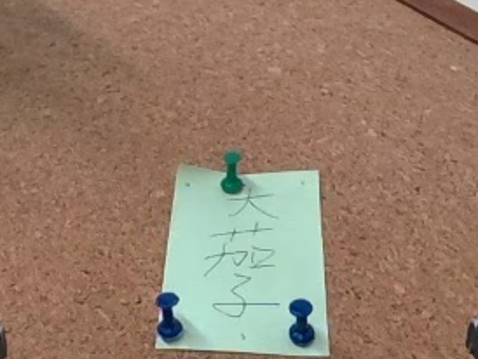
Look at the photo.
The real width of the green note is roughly 5.0 centimetres.
